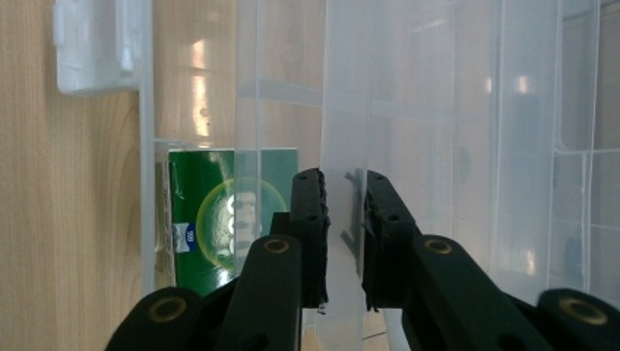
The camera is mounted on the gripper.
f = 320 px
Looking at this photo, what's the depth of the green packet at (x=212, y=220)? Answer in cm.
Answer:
Depth: 17.1 cm.
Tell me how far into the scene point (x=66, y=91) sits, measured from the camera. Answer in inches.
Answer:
Depth: 6.1 in.
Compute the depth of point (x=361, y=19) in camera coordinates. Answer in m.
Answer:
Roughly 0.096 m.
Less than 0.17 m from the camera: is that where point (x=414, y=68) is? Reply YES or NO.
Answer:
NO.
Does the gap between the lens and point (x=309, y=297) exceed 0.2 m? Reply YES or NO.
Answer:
NO.
